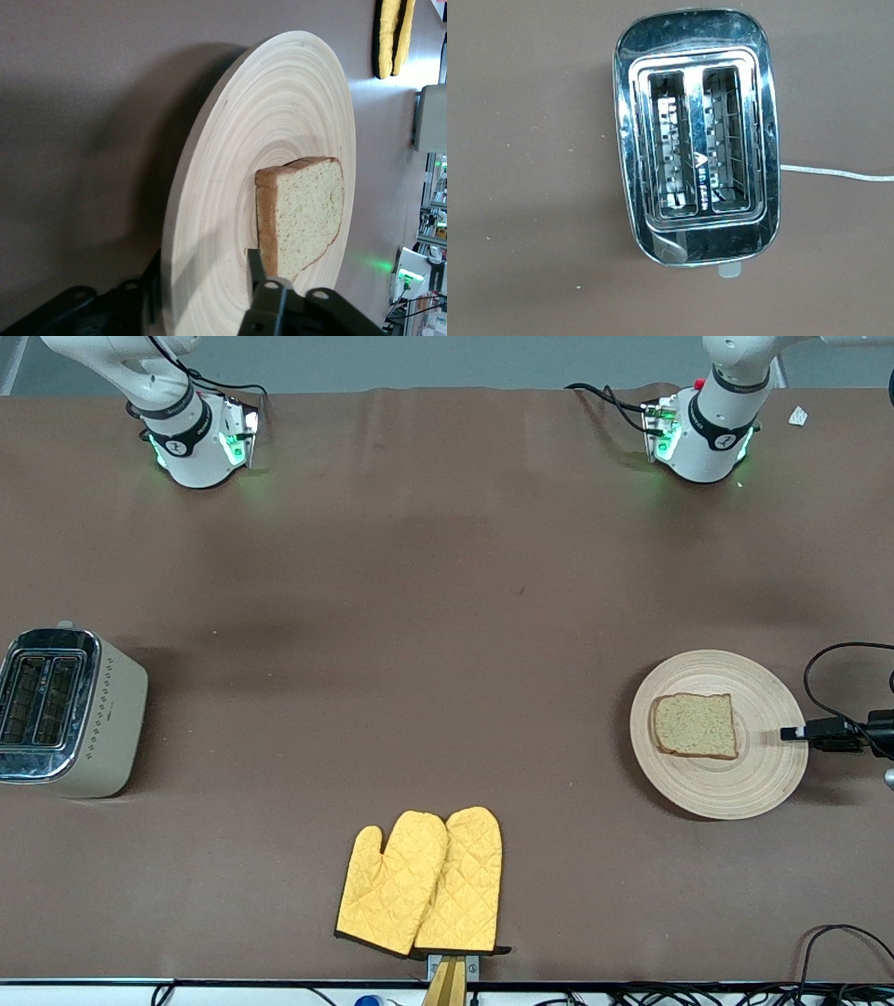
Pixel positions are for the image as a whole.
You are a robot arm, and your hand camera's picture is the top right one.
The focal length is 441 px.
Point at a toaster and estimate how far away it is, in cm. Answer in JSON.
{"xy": [695, 135], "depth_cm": 43.4}
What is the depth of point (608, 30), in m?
0.578
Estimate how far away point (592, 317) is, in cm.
64.4
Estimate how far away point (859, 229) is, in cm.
62.6
